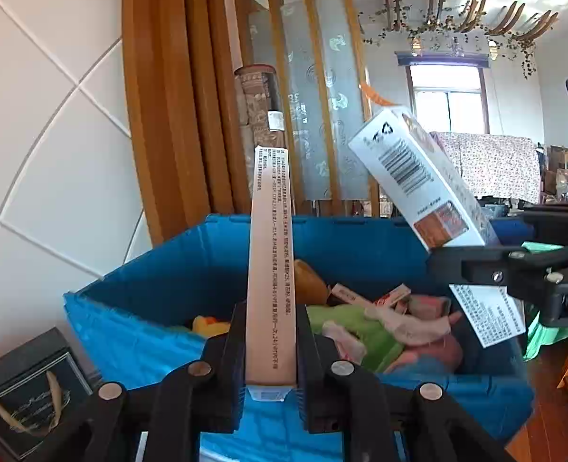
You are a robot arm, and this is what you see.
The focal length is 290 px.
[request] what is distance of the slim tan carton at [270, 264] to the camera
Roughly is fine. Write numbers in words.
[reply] Eleven centimetres
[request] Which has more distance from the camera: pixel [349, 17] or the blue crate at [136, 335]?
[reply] Pixel [349, 17]
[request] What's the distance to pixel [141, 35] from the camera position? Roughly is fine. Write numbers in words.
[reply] Sixty-four centimetres
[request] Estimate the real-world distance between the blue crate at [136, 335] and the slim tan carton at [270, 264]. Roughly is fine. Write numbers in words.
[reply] Twenty-three centimetres
